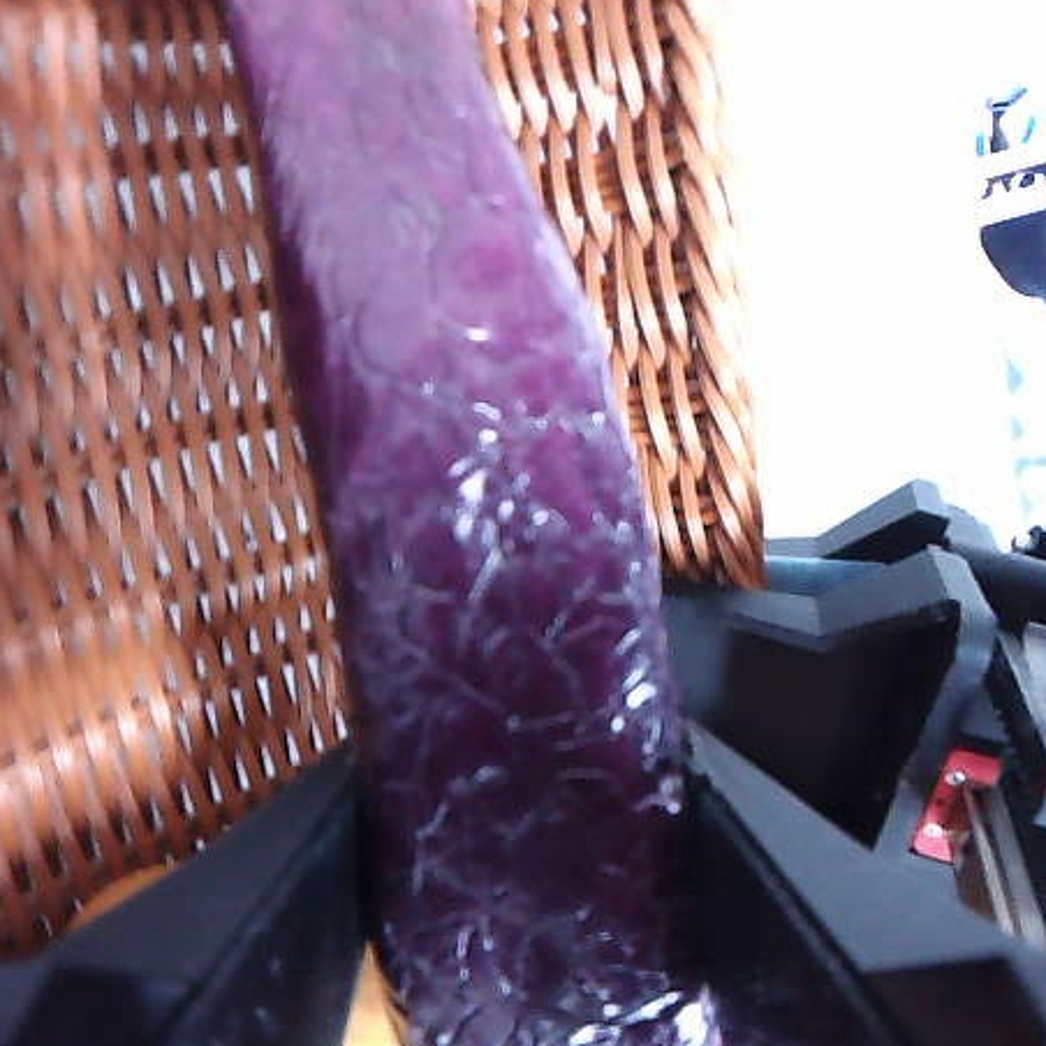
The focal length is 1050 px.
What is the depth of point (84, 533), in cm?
18.8
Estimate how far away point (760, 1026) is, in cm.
8.0
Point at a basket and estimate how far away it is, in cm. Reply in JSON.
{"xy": [24, 452], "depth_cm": 18.0}
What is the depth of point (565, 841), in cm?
9.2
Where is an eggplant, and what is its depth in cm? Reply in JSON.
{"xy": [480, 591], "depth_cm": 9.0}
